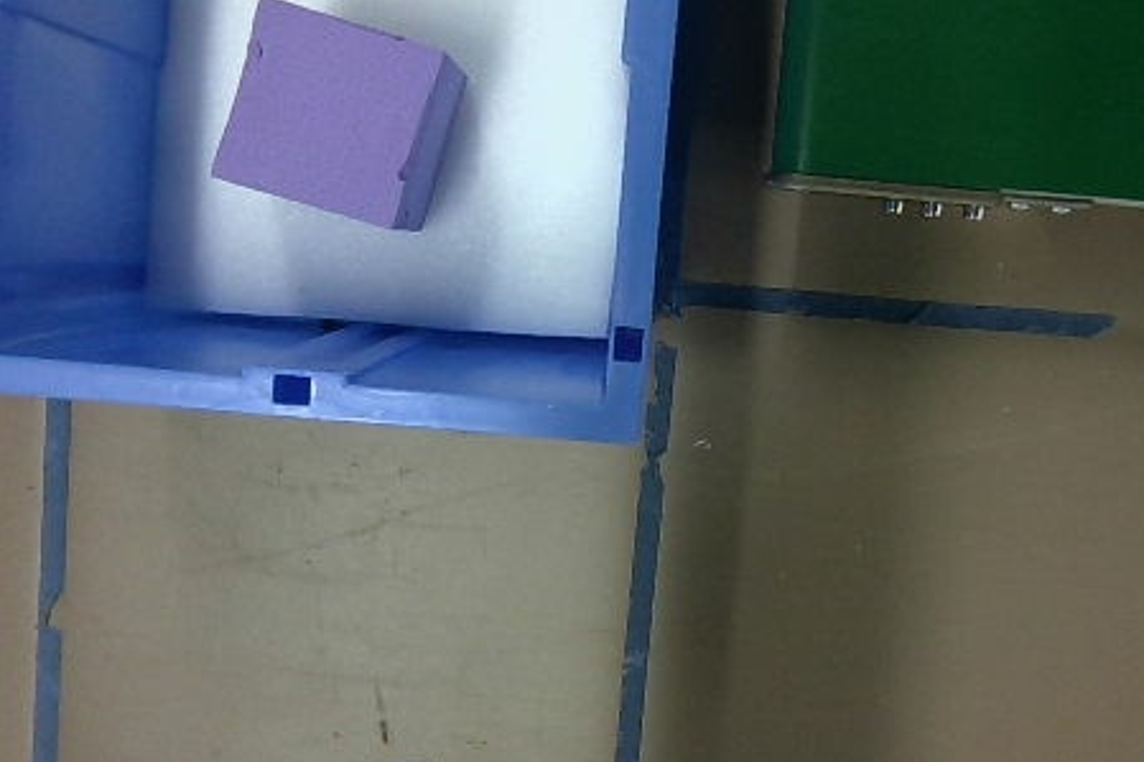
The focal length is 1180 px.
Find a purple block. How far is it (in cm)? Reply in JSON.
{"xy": [332, 110], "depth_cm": 38.1}
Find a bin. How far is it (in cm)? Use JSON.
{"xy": [312, 378], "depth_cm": 34.2}
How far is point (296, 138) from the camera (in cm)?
38.1
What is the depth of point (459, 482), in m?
0.486
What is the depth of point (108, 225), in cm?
41.0
